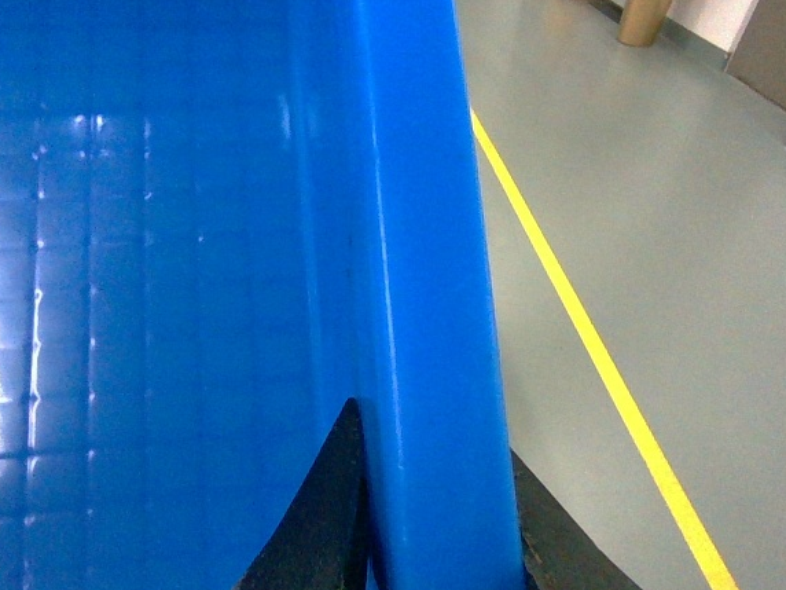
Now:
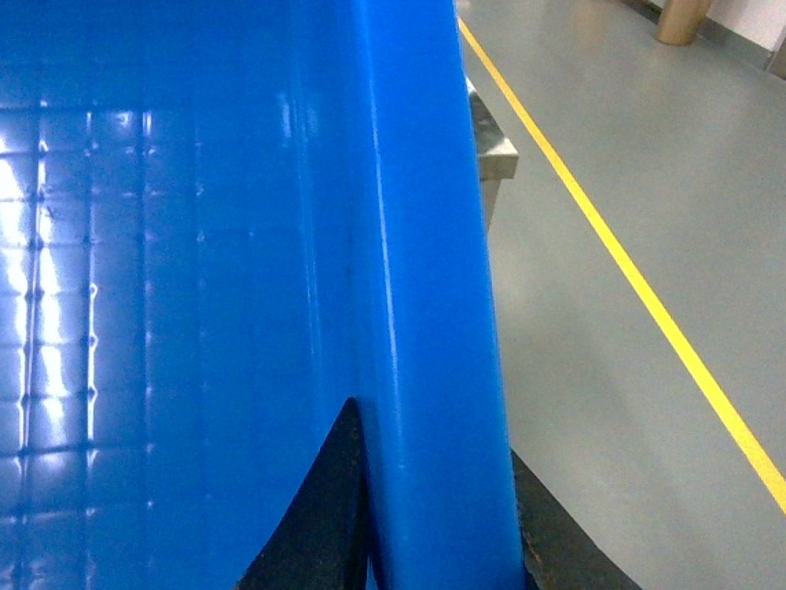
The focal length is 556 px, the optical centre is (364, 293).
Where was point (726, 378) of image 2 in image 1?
[644, 377]
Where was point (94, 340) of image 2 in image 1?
out of view
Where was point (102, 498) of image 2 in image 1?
out of view
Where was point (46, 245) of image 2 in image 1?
out of view
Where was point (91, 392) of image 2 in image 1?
out of view
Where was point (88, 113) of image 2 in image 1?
out of view
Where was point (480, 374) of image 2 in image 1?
on the gripper
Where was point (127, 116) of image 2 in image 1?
out of view
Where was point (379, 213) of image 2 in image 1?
moved
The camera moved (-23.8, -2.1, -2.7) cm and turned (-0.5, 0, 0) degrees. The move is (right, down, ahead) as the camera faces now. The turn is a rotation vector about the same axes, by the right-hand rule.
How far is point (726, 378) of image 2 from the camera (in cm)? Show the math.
Match in image 1: (644, 377)
Lens distortion: small
With the camera's turn undone = (644, 377) rotated by (0.5, 0, 0) degrees = (644, 372)
Parallax in x = 644 − 726 = -82 px
Pixels from centre = 644 − 364 = 280 px
Depth = (focal length × move right − pixels from centre × move ahead) / parallax = (556 × (-23.8) − 280 × (-2.7)) / (-82) = (-13232.8 − (-756)) / (-82) = -12476.8 / (-82) = 152.2 cm
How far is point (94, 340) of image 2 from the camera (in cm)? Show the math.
Match in image 1: out of view, so can't triangulate
Depth by eye ≈ 21.3 cm
